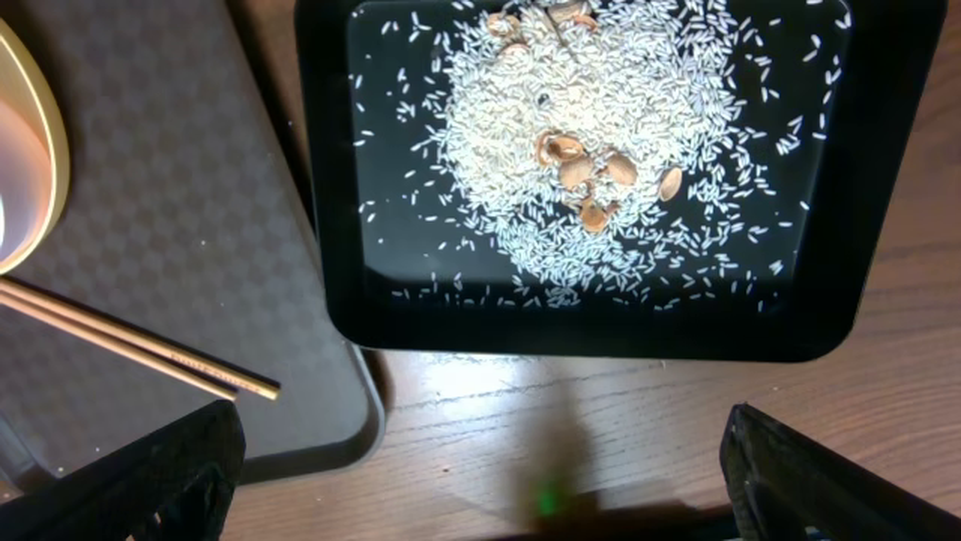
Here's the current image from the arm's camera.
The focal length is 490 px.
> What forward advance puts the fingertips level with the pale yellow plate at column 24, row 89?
20.9 centimeters
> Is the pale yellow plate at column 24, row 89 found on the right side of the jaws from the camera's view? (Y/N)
N
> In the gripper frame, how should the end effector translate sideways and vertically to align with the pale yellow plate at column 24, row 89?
left 24.9 centimeters, up 5.0 centimeters
